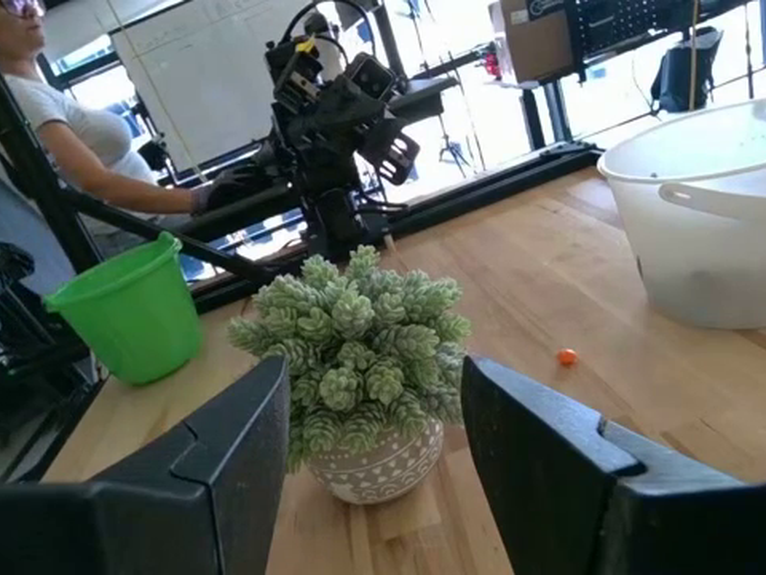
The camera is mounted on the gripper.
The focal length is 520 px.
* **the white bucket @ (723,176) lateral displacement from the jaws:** Right by 0.21 m.
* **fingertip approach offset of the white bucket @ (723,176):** 0.20 m.
